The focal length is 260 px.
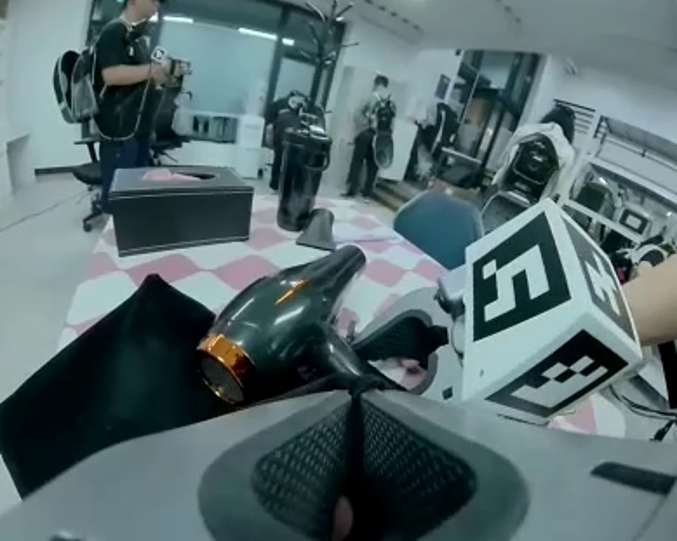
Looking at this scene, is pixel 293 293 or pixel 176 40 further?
pixel 176 40

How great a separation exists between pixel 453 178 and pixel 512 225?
4227 millimetres

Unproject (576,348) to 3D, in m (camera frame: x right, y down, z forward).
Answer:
(0.087, 0.030, 0.075)

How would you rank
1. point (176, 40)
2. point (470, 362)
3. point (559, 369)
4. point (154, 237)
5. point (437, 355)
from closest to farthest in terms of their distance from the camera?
1. point (559, 369)
2. point (470, 362)
3. point (437, 355)
4. point (154, 237)
5. point (176, 40)

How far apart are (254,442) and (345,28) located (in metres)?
4.696

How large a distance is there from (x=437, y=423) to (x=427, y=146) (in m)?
4.643

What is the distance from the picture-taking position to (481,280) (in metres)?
0.126

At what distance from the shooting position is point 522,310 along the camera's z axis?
0.093 meters

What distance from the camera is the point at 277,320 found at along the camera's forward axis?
0.180 m

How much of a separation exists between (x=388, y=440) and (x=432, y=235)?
1147 millimetres

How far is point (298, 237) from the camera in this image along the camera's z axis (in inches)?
18.65

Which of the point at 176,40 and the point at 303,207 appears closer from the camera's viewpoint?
the point at 303,207

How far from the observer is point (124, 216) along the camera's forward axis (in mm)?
297

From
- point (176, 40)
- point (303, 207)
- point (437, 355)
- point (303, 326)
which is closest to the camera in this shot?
point (437, 355)

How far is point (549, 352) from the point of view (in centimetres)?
7.8

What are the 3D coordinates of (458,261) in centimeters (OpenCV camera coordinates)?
(53.0, -3.6, 109.7)

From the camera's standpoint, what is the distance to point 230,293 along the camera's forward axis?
324 mm

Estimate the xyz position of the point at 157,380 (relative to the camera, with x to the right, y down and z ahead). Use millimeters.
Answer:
(-152, 93, 191)

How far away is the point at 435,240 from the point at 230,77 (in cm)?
365.3

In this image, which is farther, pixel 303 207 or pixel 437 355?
pixel 303 207

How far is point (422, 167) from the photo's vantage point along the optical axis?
4.066 metres

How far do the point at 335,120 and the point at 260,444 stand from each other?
165.28 inches

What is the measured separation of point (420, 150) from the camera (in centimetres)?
398.6
